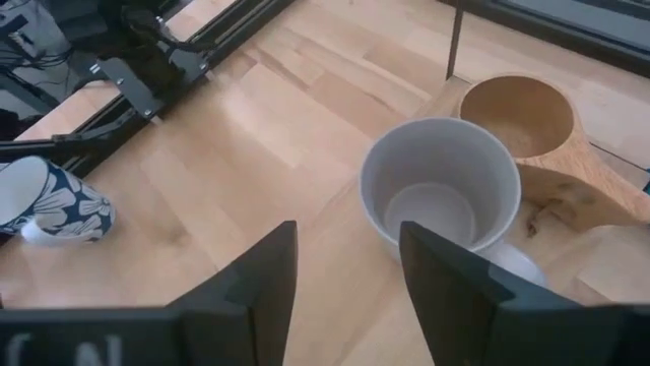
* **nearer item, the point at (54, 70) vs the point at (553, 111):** The point at (553, 111)
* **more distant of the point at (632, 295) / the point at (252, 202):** The point at (252, 202)
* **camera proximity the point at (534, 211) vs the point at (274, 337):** The point at (274, 337)
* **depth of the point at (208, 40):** 22 in
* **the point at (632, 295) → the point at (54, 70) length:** 95 in
